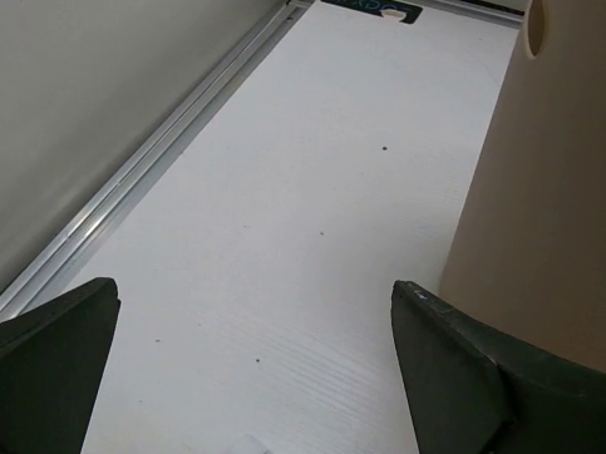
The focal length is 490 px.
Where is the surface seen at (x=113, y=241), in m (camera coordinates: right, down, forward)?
(-0.150, 0.012, 0.381)

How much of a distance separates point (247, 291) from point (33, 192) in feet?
0.676

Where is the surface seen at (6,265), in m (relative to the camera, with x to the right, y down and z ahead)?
(-0.255, 0.033, 0.406)

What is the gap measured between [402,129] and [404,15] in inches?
6.85

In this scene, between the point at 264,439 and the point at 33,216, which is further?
the point at 33,216

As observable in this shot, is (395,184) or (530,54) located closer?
(530,54)

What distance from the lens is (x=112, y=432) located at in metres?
0.300

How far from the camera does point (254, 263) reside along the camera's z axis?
367 millimetres

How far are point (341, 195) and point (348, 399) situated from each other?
163 millimetres

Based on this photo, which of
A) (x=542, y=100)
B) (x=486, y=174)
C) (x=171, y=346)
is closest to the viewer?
(x=542, y=100)

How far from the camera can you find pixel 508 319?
239 millimetres

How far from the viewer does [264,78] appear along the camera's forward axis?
48.8 cm

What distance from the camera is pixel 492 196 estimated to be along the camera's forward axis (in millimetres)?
217

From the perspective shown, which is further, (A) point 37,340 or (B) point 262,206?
(B) point 262,206

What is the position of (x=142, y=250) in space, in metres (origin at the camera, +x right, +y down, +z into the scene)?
(-0.125, 0.018, 0.376)

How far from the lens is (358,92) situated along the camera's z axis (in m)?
0.472

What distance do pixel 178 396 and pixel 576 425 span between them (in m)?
0.289

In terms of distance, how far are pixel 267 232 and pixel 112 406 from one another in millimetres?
166

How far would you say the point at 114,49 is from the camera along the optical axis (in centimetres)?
41.2

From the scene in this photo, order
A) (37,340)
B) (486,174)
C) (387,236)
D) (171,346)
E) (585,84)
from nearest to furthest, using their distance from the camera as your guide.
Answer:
(37,340) < (585,84) < (486,174) < (171,346) < (387,236)

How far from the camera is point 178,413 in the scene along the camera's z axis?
1.005ft

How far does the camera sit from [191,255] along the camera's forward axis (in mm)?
373

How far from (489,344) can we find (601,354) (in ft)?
0.475
